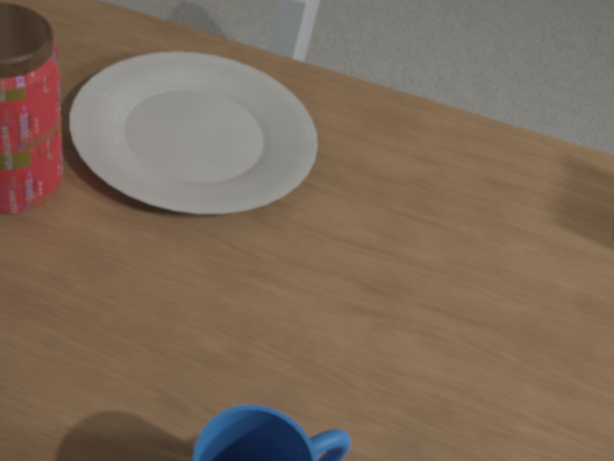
Work out how far the plate at (193, 133) is from the camera's viewpoint. A rough figure will do. Answer in a sentence. Seen from the camera, the plate at (193, 133) lies at a depth of 25 inches.
Need depth of the jar at (4, 105) from the camera. A rough figure will do. Answer in a sentence. The jar at (4, 105) has a depth from the camera of 18 inches.
How much distance lies between point (206, 320) and the jar at (4, 105), point to point? A rough figure will do. Answer in a sentence. Point (206, 320) and the jar at (4, 105) sit about 8 inches from each other.
